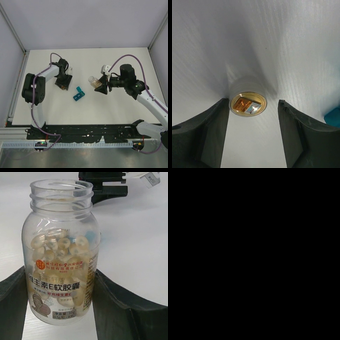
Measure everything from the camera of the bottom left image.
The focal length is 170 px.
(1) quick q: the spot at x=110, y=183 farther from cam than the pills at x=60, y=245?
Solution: Yes.
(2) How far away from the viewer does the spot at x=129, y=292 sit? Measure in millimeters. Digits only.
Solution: 96
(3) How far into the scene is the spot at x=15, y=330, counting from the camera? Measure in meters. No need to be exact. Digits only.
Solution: 0.10
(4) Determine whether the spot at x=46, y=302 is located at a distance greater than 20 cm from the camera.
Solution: No.
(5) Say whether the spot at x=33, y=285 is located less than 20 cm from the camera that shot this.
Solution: Yes.
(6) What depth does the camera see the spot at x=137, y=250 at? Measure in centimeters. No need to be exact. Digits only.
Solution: 41
